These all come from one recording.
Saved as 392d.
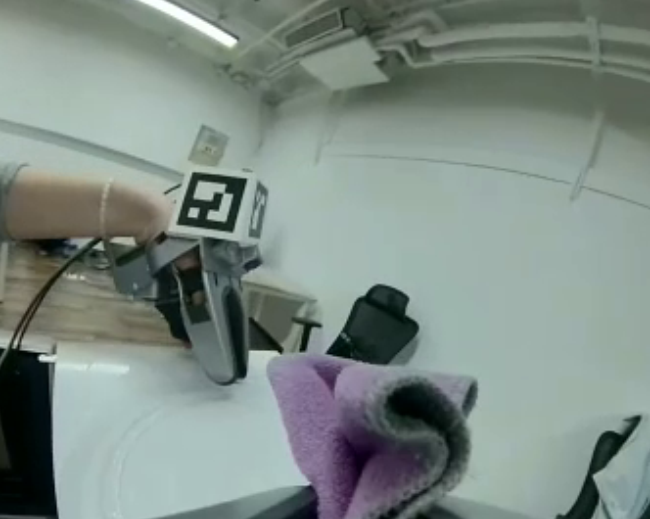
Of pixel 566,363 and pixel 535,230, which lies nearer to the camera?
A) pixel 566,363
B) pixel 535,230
A) pixel 566,363

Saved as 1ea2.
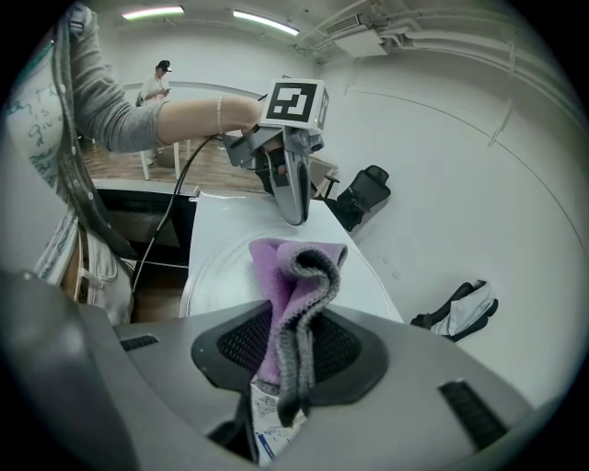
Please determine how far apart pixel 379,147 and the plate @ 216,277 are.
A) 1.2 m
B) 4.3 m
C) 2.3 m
C) 2.3 m

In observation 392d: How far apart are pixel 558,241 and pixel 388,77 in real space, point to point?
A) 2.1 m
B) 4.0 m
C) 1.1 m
A) 2.1 m

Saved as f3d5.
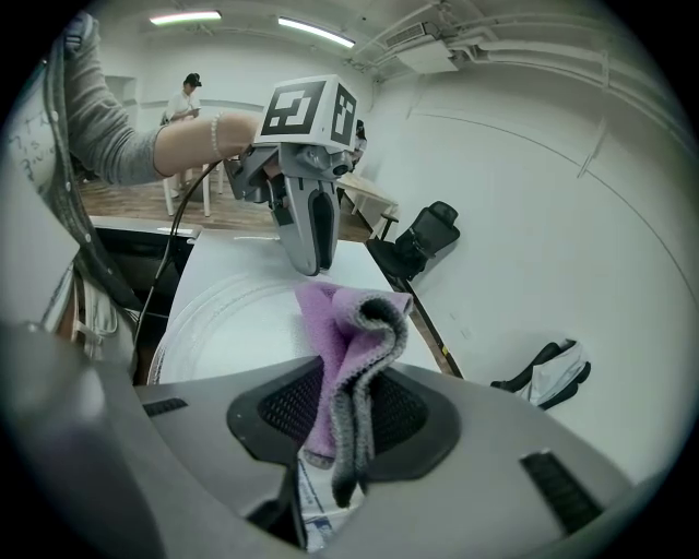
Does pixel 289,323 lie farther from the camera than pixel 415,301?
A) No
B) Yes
A) No

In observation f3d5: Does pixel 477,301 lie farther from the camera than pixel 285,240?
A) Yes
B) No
A) Yes

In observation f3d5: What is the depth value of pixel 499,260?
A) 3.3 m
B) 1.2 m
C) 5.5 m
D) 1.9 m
B) 1.2 m

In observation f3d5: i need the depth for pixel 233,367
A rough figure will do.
0.1 m

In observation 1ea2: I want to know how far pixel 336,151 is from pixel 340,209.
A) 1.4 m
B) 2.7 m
A) 1.4 m

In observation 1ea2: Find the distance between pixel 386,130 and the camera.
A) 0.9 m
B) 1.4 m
B) 1.4 m

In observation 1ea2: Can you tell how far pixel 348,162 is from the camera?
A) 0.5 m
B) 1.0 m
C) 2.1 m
C) 2.1 m

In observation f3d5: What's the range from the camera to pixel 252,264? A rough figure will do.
0.2 m

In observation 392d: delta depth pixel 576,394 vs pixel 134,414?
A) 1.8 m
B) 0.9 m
B) 0.9 m

